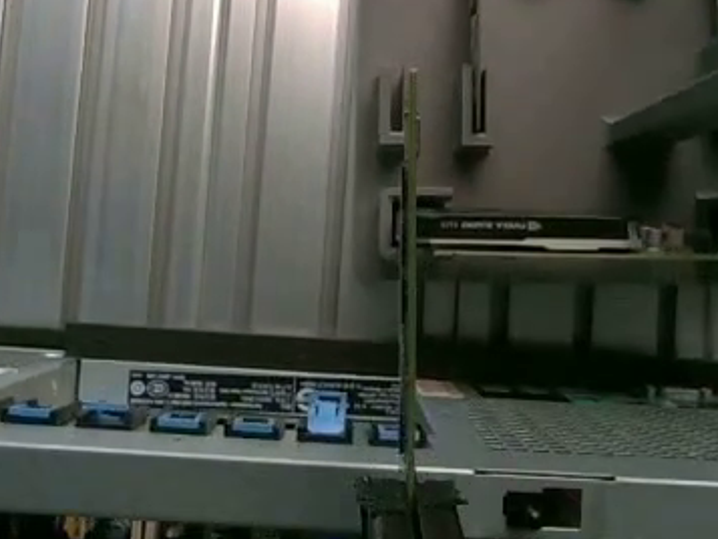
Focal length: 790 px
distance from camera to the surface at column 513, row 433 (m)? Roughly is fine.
0.25m
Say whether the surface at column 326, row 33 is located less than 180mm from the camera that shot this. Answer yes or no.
No
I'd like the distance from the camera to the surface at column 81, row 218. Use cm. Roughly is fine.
36cm
